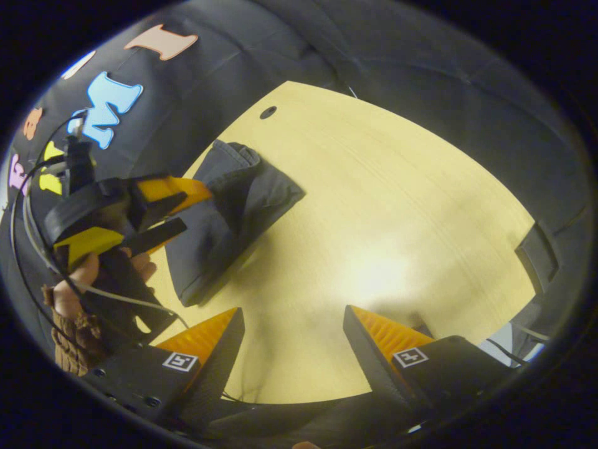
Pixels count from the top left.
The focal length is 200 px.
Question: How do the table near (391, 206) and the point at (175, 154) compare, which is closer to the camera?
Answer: The closer one is the table near (391, 206).

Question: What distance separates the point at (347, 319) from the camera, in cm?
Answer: Around 13.9 centimeters.

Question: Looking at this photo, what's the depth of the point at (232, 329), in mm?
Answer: The camera is 115 millimeters from the point at (232, 329).

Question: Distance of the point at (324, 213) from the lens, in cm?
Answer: I'd estimate 25.8 centimeters.

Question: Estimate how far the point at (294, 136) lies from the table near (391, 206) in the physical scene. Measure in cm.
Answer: roughly 24.9 centimeters

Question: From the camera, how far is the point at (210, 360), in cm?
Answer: The point at (210, 360) sits about 6.9 centimeters away.

